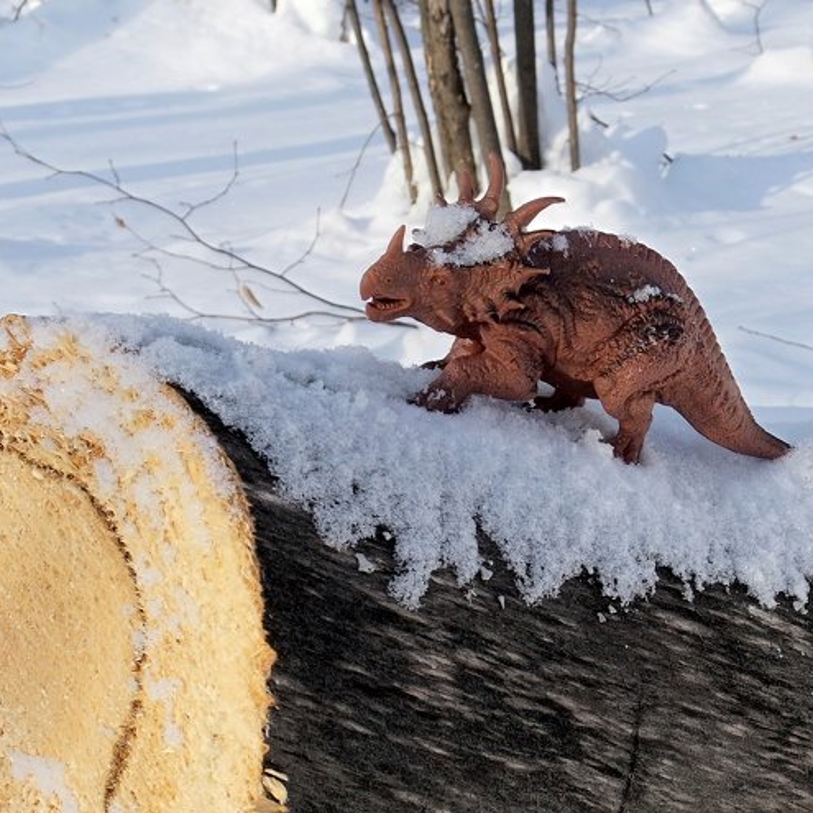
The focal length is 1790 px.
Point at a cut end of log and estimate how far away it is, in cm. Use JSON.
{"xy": [46, 700], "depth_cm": 59.9}
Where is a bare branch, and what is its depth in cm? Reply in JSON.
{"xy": [206, 248], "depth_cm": 235.9}
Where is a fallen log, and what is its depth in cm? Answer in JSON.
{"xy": [562, 769], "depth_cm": 59.9}
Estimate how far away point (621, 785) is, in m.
0.61
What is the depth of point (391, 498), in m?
0.58
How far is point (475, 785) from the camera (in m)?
0.58
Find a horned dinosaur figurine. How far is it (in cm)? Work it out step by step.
Pixel: (560, 322)
Endpoints: (386, 247), (785, 444)
Apparent size = √((785 − 386)² + (444 − 247)²) = 445 px
Physical size ≈ 17.0 cm
Depth = focal length × physical size ÷ apparent size = 1790 × 17.0 ÷ 445 = 68.4 cm
